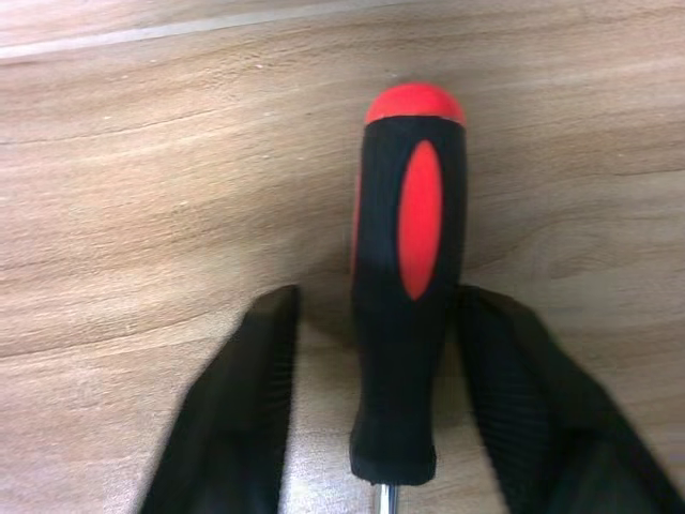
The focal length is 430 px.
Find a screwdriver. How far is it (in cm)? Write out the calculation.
Pixel: (410, 206)
Endpoints: (351, 294), (452, 302)
Size in pixels = √((452 - 351)² + (302 - 294)²) = 101 px
Real size ≈ 2.1 cm
Depth = focal length · real size / size in pixels = 430 · 2.1 / 101 = 8.9 cm
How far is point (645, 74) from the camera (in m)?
0.106
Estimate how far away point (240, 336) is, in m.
0.080
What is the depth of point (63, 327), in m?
0.106
